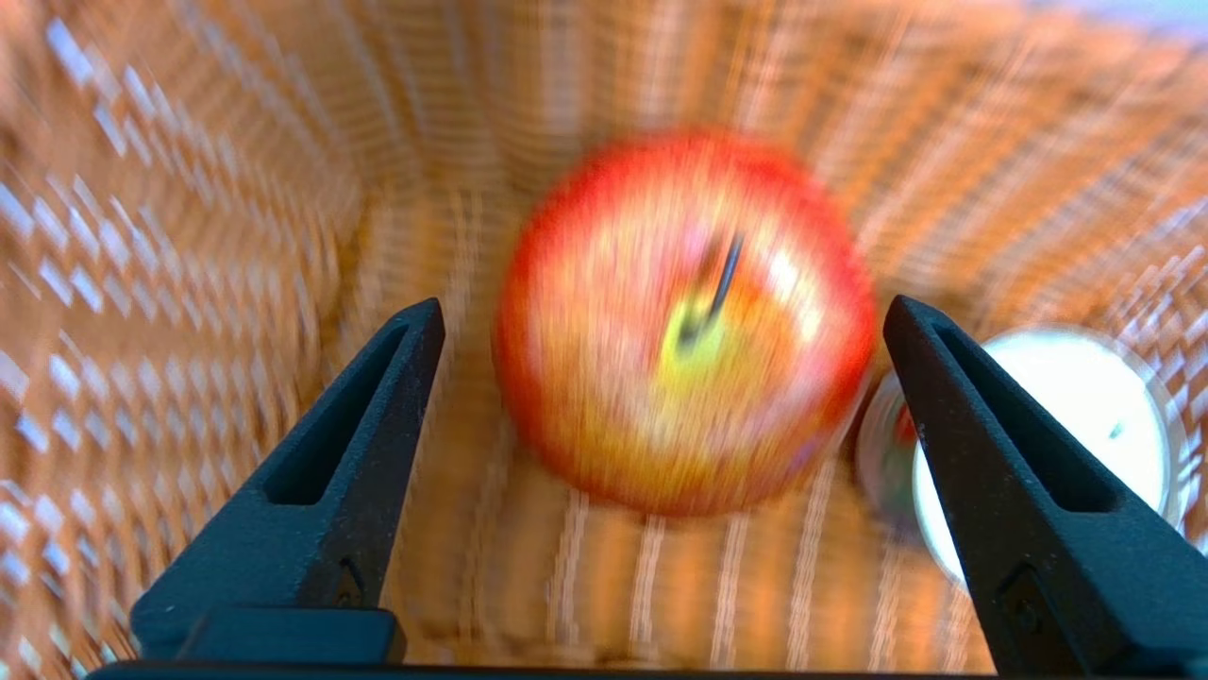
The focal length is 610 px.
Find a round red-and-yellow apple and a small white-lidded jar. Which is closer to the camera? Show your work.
Round red-and-yellow apple: pixel (685, 322), depth: about 10.5 cm
Small white-lidded jar: pixel (1080, 374), depth: about 14.5 cm
Compare the depths: 10.5 < 14.5
Answer: round red-and-yellow apple
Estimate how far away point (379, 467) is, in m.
0.088
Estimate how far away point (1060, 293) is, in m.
0.179
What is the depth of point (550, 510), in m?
0.172
